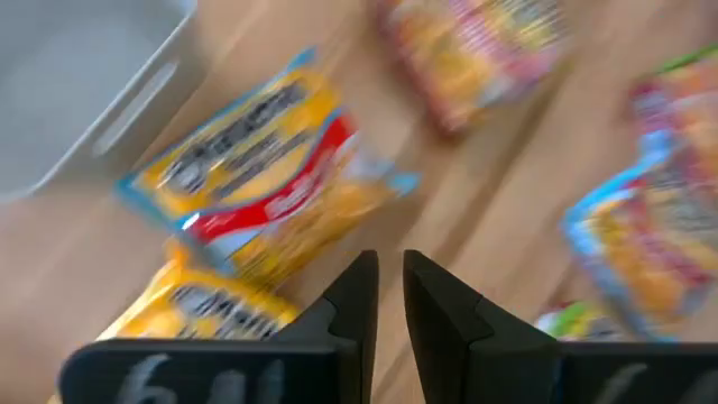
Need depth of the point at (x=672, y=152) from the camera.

312 mm

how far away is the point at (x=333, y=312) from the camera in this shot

66 mm

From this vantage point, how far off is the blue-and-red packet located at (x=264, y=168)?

210 mm

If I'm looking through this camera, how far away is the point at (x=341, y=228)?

225 mm

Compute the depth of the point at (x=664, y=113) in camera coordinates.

320 mm

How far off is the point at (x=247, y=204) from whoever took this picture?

207 mm

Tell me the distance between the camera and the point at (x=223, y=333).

198 mm

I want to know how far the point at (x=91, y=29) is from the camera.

225 mm

